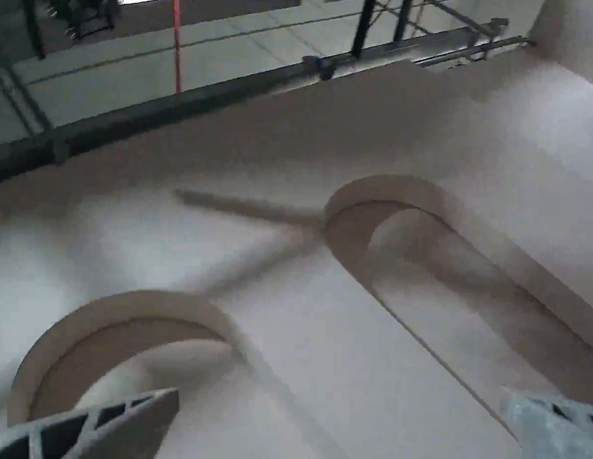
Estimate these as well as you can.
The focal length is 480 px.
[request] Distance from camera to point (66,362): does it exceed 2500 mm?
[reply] no
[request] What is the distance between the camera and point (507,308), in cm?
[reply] Around 211.7 cm.
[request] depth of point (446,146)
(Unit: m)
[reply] That's 2.613 m.
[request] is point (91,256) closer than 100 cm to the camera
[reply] no
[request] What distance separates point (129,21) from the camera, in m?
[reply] 4.057 m, roughly.
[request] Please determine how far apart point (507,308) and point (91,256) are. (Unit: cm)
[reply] Estimated: 180.1 cm.
